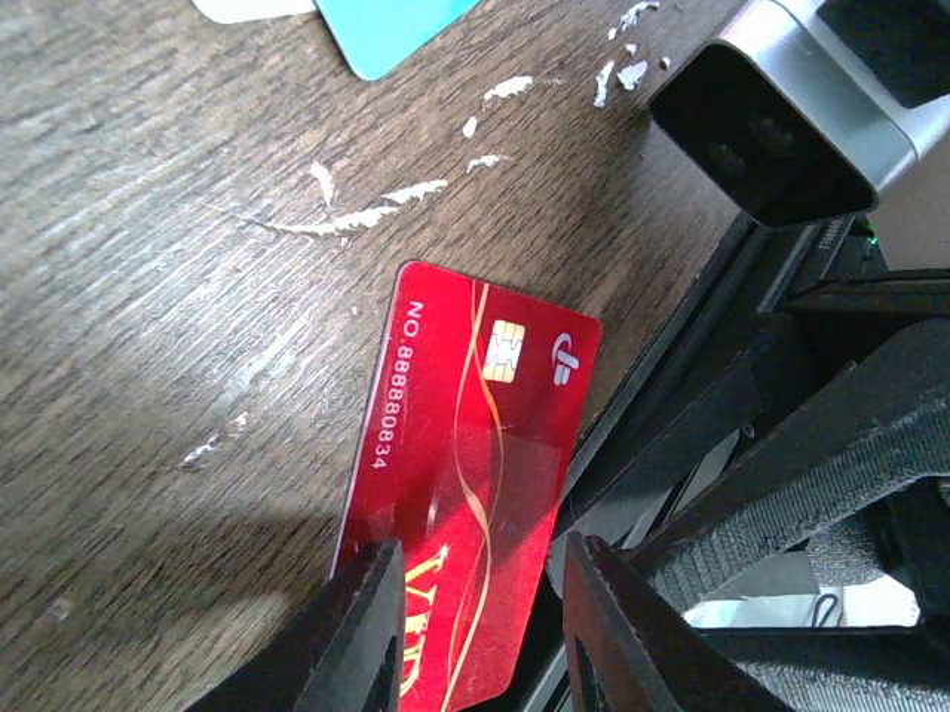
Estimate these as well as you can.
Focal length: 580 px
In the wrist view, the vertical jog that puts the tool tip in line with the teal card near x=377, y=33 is 79 mm up.
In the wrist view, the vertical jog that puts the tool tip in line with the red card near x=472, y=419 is 17 mm up.
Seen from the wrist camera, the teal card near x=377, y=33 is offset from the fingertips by 14 mm to the left.
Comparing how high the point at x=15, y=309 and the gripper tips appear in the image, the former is higher.
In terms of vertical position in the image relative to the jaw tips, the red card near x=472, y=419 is further up.
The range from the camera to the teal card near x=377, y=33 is 74 mm.
